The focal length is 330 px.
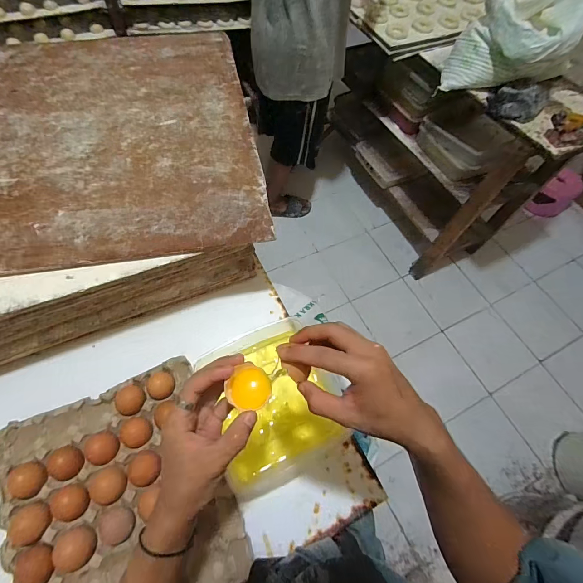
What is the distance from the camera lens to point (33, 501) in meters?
0.452

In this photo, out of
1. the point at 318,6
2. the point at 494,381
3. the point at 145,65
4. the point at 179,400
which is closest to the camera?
the point at 179,400

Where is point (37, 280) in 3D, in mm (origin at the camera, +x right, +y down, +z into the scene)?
(-363, -17, 455)

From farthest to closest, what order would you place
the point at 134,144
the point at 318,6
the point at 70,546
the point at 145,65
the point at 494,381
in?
the point at 494,381 > the point at 318,6 > the point at 145,65 > the point at 134,144 > the point at 70,546

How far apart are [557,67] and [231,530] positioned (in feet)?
5.250

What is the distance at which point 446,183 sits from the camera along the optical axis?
4.167 ft

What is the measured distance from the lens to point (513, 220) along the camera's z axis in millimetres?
1565

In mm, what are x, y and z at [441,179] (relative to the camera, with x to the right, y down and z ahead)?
(575, -439, 1281)

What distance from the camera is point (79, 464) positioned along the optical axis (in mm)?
487

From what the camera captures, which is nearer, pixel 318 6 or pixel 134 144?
pixel 134 144

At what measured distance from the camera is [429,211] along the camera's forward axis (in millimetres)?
1450

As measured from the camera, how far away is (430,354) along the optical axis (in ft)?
4.932

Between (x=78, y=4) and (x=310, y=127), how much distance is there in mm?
997

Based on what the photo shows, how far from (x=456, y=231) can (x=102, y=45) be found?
1.253 m

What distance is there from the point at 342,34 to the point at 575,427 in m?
1.593

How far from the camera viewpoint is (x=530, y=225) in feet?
5.036

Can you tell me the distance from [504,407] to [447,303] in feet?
1.491

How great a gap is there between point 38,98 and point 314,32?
0.748 m

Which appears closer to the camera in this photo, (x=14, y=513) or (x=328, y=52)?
(x=14, y=513)

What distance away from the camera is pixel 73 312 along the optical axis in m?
0.518

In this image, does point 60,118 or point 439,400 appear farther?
point 439,400

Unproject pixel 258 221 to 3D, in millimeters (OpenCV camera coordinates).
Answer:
(-55, -116, 532)

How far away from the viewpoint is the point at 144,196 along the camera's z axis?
53.0 centimetres
